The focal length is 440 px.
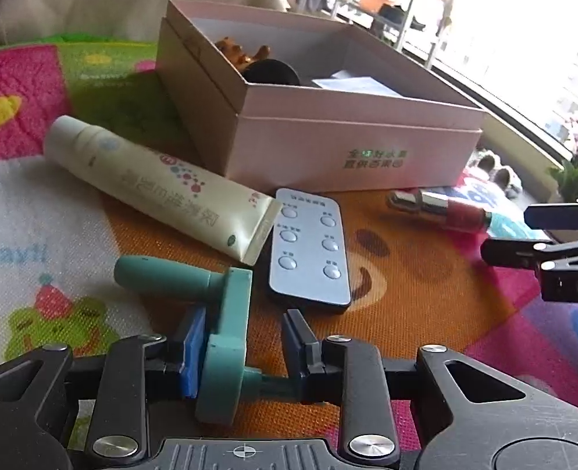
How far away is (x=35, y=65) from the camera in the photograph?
0.30 metres

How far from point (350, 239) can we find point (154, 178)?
108 millimetres

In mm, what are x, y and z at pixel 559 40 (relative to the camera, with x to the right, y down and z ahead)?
(1433, -970, 1776)

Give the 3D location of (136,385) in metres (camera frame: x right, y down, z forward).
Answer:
(-0.029, 0.029, 0.077)

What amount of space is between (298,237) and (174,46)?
7.22 inches

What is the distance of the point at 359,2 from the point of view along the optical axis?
2153mm

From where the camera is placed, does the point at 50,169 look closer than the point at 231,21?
Yes

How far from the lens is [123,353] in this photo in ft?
0.29

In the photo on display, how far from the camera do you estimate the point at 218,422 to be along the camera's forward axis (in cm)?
11.5

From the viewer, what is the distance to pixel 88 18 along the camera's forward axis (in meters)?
0.38

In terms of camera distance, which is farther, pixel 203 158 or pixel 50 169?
pixel 203 158

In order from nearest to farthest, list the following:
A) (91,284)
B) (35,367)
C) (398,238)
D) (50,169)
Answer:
(35,367) < (91,284) < (50,169) < (398,238)

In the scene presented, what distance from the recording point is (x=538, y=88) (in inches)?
76.67

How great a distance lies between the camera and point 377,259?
0.752 ft

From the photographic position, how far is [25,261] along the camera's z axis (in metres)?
0.16

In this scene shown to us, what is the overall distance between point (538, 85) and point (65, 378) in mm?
2454

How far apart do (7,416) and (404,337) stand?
0.17 metres
